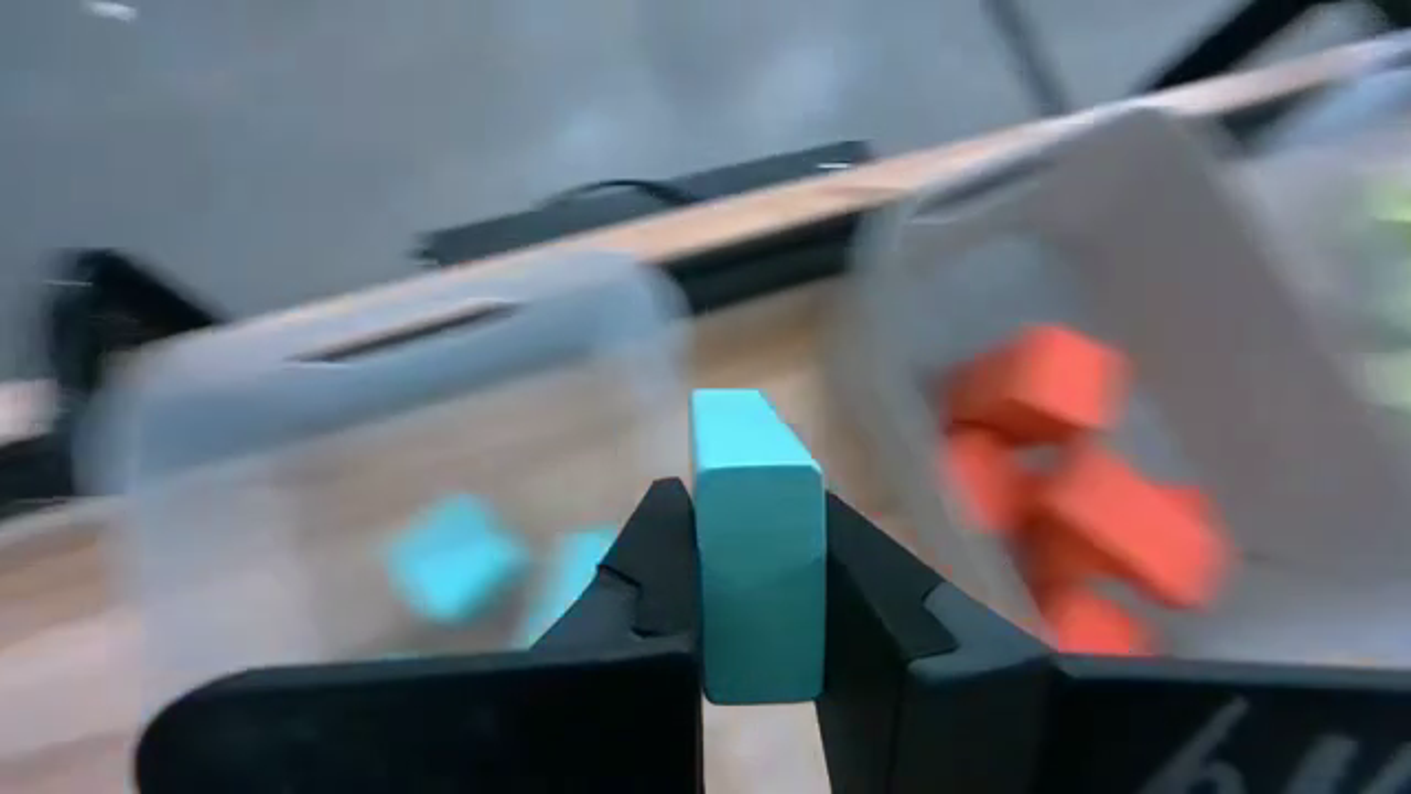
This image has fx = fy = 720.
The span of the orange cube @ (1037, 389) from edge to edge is 4 cm.
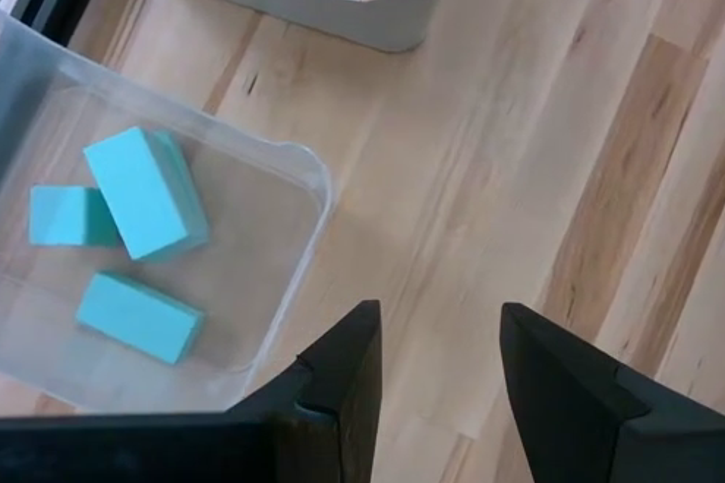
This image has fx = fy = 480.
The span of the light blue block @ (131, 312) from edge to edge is 3 cm.
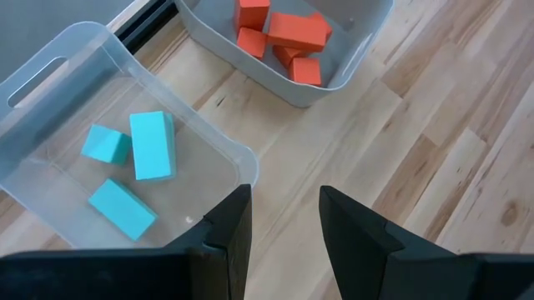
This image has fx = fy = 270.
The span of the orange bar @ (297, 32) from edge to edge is 3 cm.
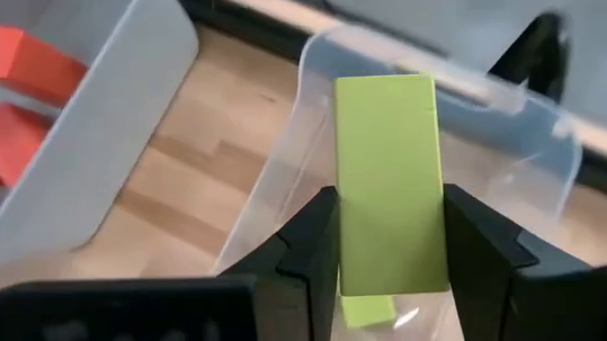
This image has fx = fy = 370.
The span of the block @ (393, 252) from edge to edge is 3 cm.
